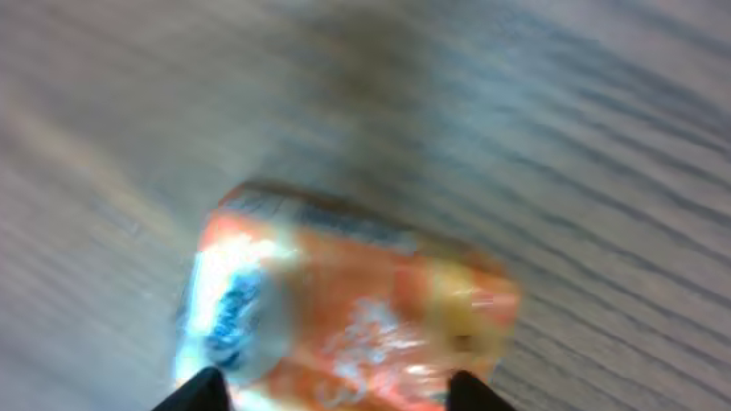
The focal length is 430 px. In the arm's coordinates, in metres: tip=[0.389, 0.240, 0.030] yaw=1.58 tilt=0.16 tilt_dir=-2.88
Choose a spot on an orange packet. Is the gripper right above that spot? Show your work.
Orange packet: pixel (345, 335)
Where the gripper would land: (342, 370)
Gap right in the picture ~ 0.001 m
Gap up in the picture ~ 0.009 m
Picture right, in the arm's axes = (cos(yaw), sin(yaw)) = (cos(1.58), sin(1.58)) = (-0.009, 1.000)
Picture up, in the arm's axes = (-sin(yaw), cos(yaw)) = (-1.000, -0.009)
Move = gap right * picture right + gap up * picture up = 0.001 * (-0.009, 1.000) + 0.009 * (-1.000, -0.009) = (-0.009, 0.001) m
Target = tip + move = (0.389, 0.240) + (-0.009, 0.001) = (0.380, 0.241) m
Distance to move = sqrt((-0.009)**2 + 0.001**2) = 0.009 m
Lined up (within 0.02 m)? 0.009 < 0.02, so yes
